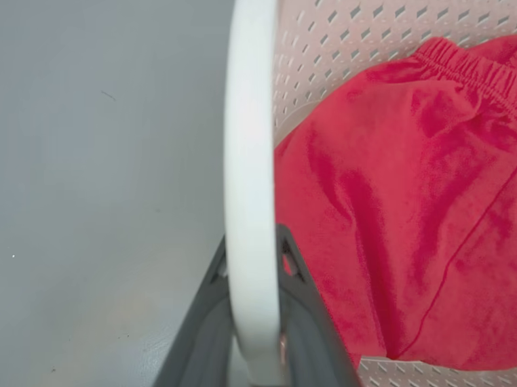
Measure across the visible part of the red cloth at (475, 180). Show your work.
Real size ≈ 16.0 cm
Edges: (467, 49), (487, 369)
Apparent size = sqrt((487 - 467)^2 + (369 - 49)^2) = 321 px
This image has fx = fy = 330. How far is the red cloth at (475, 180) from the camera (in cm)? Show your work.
Distance from the camera = focal length * real size / apparent size = 330 * 16.0 / 321 = 16.4 cm
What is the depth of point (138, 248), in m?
0.36
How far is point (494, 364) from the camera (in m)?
0.16
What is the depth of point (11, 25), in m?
0.36
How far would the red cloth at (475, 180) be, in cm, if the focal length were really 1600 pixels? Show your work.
Distance from the camera = focal length * real size / apparent size = 1600 * 16.0 / 321 = 79.8 cm
